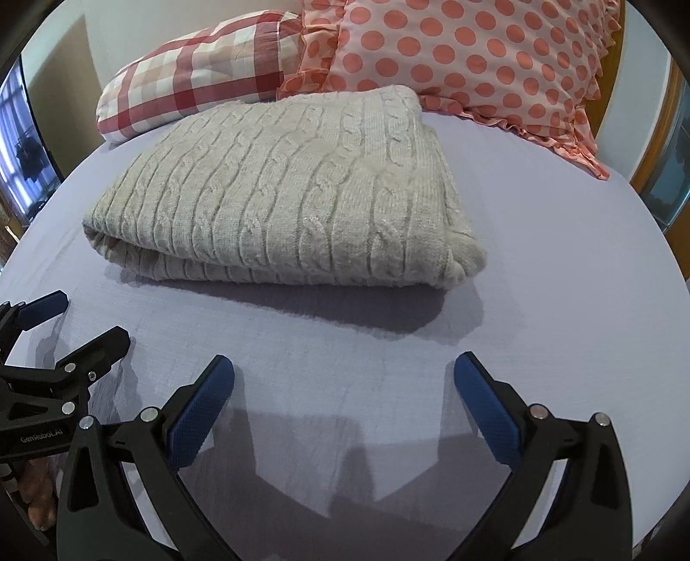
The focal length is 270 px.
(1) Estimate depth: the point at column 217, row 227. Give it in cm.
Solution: 10.2 cm
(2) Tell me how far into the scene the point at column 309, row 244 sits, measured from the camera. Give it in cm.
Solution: 9.3 cm
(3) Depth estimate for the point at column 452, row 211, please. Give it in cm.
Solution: 10.3 cm
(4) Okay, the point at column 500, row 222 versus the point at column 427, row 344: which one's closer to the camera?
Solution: the point at column 427, row 344
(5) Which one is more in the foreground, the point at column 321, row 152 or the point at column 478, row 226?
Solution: the point at column 321, row 152
